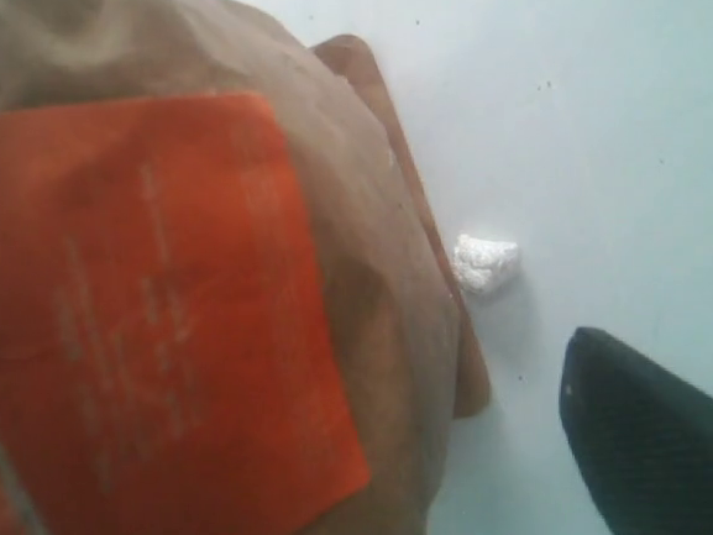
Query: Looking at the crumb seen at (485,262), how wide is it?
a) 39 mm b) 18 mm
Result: b
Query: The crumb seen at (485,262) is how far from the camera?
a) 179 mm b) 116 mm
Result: a
